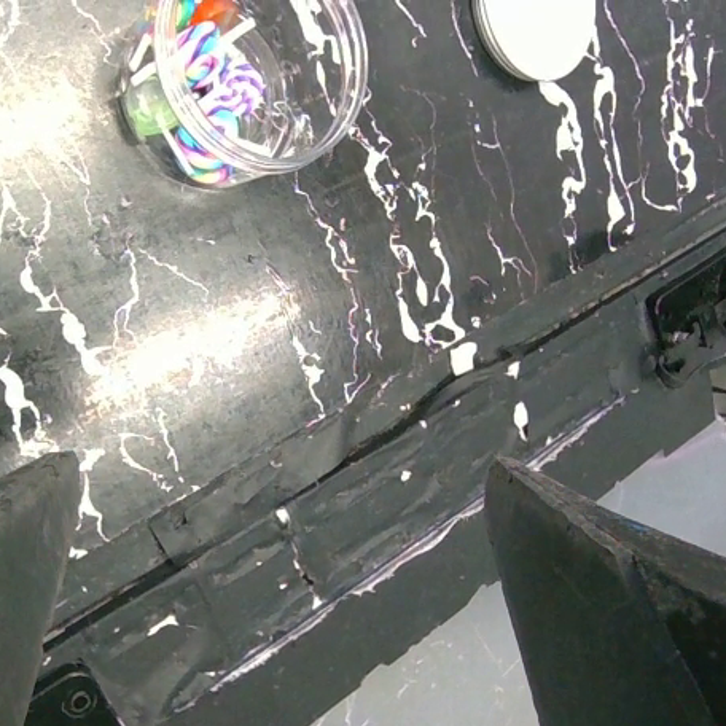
remaining stroke from the gripper tips to the white round lid	303 mm
hand lateral shift for the jar	left: 18 mm
the white round lid left-right offset from the fingertips	right: 128 mm
distance from camera to the jar	302 mm
